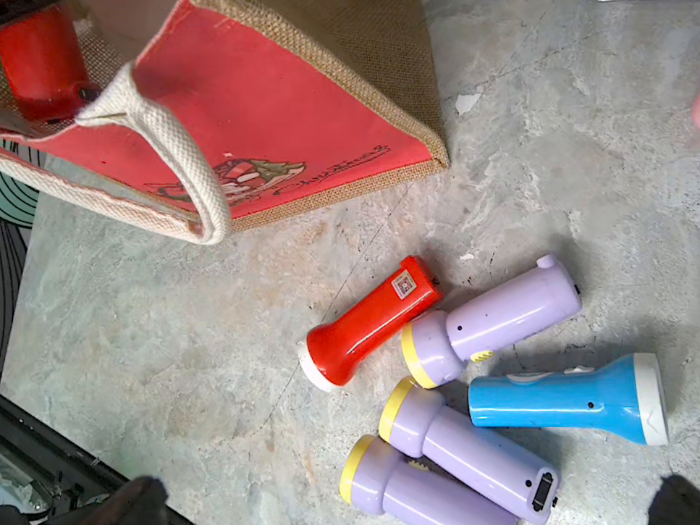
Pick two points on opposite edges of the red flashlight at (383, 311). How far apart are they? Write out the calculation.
Actual size ≈ 11.5 cm
Edges: (306, 374), (430, 275)
Size in pixels = √((430 - 306)² + (374 - 275)²) = 159 px
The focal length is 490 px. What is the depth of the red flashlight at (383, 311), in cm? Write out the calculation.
Depth = focal length × actual size / size in pixels = 490 × 11.5 / 159 = 35.4 cm
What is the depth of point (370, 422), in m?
0.394
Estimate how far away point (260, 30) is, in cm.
21.0
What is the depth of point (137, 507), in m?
0.090
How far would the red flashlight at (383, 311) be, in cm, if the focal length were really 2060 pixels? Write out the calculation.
Depth = focal length × actual size / size in pixels = 2060 × 11.5 / 159 = 149.0 cm
